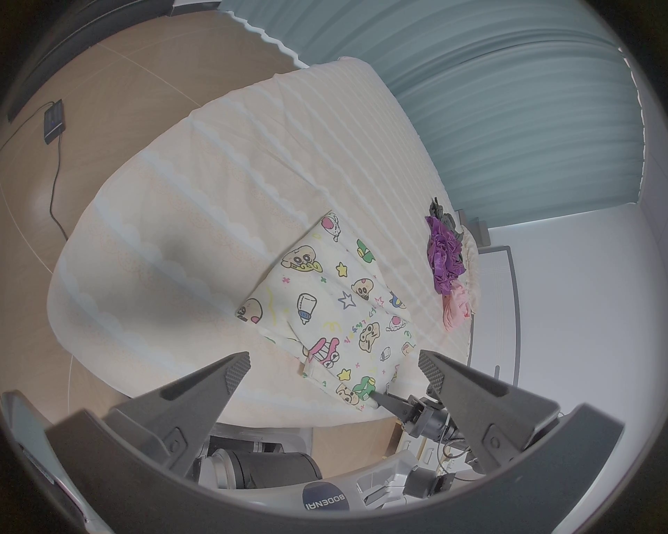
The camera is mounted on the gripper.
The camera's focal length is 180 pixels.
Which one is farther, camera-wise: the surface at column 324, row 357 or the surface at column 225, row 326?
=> The surface at column 324, row 357.
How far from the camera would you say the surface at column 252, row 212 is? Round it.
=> Roughly 0.21 m.
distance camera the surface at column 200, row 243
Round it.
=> Roughly 0.16 m.
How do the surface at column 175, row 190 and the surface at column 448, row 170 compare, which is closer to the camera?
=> The surface at column 175, row 190.
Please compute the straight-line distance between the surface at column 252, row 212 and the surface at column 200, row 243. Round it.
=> Roughly 0.07 m.
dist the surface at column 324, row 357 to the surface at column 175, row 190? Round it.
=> Roughly 0.26 m.
